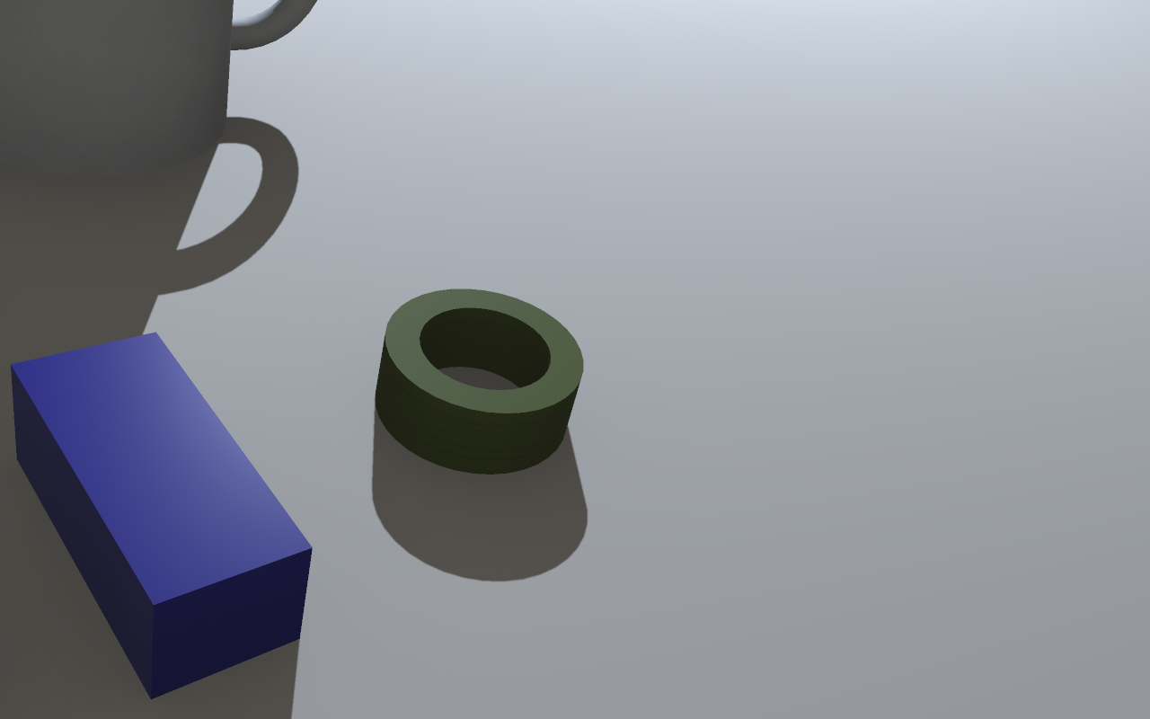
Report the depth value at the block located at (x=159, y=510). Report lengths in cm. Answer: 21.7
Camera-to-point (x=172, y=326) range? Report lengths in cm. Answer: 29.9
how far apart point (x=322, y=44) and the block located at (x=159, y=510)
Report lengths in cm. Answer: 27.1
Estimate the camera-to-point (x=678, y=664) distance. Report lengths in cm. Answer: 25.0
